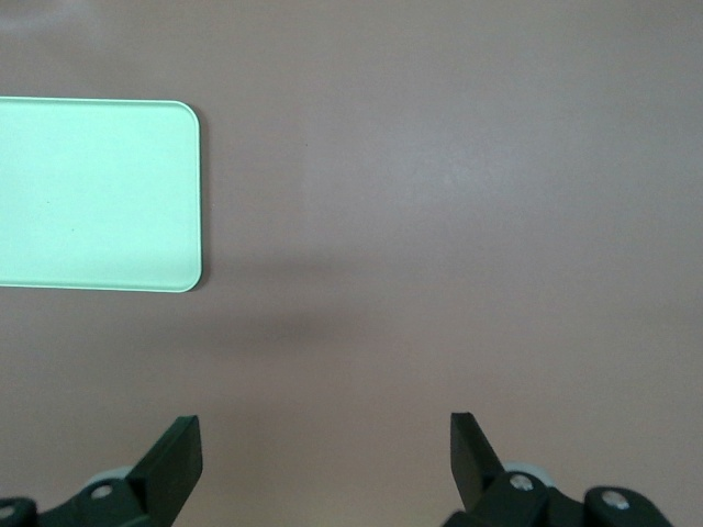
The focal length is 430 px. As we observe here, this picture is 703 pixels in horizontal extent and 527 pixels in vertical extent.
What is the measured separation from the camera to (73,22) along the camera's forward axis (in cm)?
57.3

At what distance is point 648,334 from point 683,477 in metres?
0.231

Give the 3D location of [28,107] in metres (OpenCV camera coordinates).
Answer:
(-0.452, -0.220, 0.584)

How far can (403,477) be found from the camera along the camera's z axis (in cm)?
64.8

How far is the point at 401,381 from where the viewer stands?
627 mm

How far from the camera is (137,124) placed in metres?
0.586

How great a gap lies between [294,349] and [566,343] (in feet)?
1.294

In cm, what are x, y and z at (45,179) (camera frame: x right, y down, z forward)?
(-43.8, -12.2, 59.8)

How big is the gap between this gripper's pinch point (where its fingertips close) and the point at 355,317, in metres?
0.454

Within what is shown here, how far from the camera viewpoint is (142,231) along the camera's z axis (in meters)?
0.606

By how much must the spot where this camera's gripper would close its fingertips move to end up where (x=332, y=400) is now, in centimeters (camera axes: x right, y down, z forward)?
(-2.2, 14.2, 47.1)

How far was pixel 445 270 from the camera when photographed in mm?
603

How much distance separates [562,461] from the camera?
0.636m

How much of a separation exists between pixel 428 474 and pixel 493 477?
1.969 feet

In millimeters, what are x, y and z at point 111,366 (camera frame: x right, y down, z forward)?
(-367, 153, 638)

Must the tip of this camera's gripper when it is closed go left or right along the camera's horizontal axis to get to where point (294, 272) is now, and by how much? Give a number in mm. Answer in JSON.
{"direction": "left", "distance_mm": 74}

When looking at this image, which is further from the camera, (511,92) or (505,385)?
(505,385)

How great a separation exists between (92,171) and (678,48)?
0.810 meters

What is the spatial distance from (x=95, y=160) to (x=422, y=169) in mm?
460

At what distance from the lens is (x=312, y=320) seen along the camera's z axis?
2.031 feet

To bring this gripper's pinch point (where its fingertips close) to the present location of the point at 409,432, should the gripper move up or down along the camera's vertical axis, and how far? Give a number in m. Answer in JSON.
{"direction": "down", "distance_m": 0.191}

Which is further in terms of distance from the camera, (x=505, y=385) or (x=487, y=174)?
(x=505, y=385)

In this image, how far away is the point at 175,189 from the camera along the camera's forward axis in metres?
0.597

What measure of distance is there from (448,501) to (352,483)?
0.152 m
